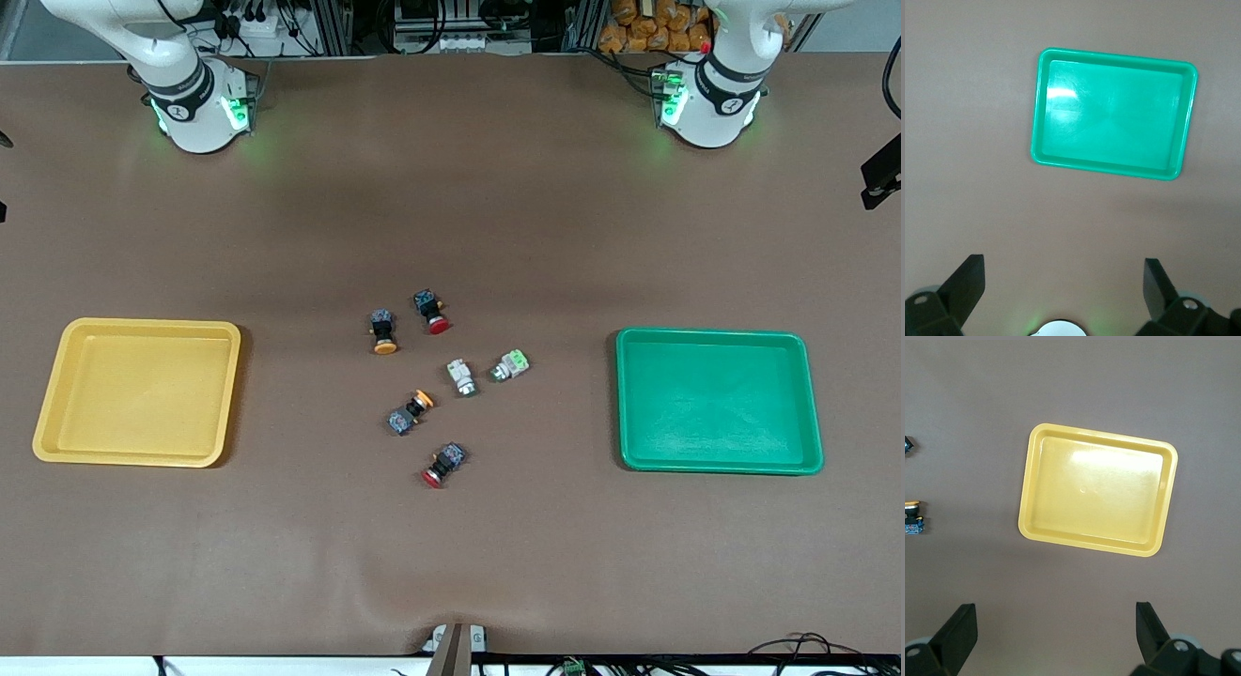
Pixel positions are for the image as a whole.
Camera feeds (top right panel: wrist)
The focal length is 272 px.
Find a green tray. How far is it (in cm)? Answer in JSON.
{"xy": [1059, 94], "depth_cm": 60.9}
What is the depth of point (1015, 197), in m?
0.659
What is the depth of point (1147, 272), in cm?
14.4
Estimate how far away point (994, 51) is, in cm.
60.1
